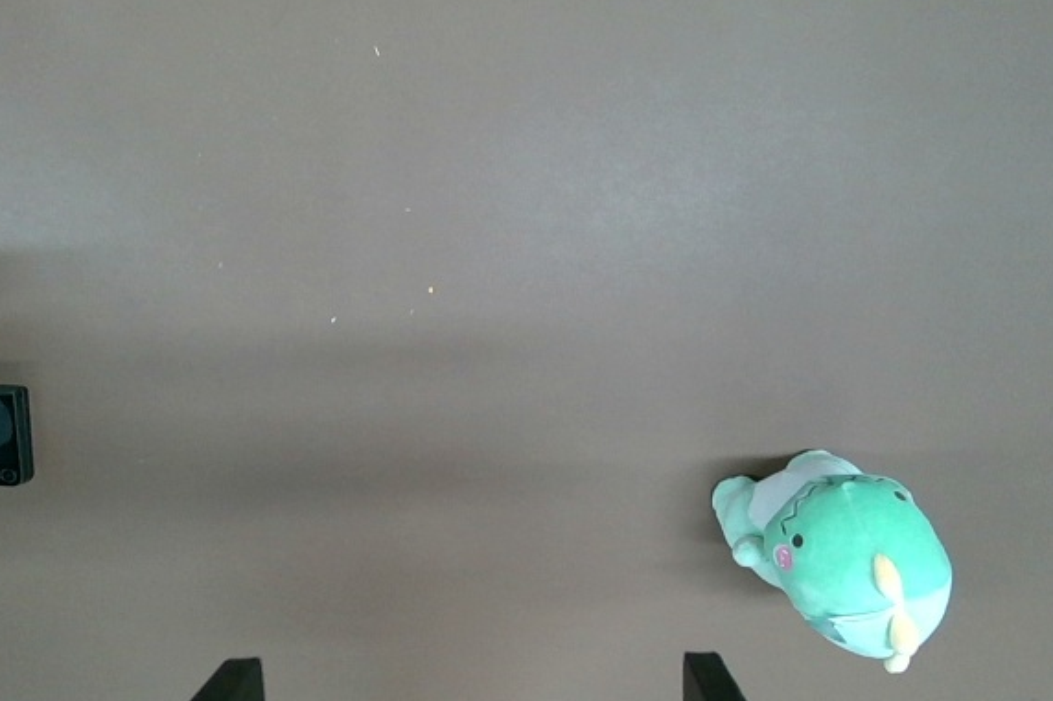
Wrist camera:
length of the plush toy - 150 mm
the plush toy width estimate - 97 mm
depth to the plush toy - 426 mm
